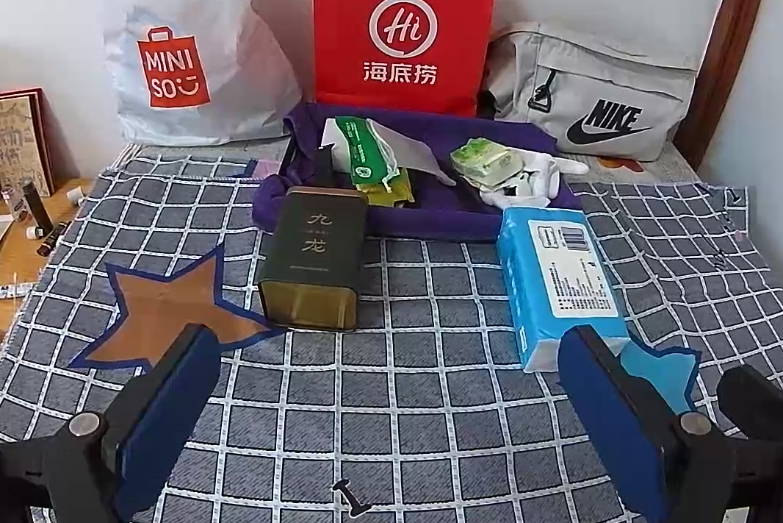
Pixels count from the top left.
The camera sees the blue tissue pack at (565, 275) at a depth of 376 mm.
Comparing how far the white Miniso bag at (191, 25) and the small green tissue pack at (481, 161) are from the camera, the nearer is the white Miniso bag.
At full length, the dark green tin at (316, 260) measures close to 134 mm.
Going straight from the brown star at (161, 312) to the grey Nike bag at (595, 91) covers 607 mm.
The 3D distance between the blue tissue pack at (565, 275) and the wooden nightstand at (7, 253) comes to 869 mm.
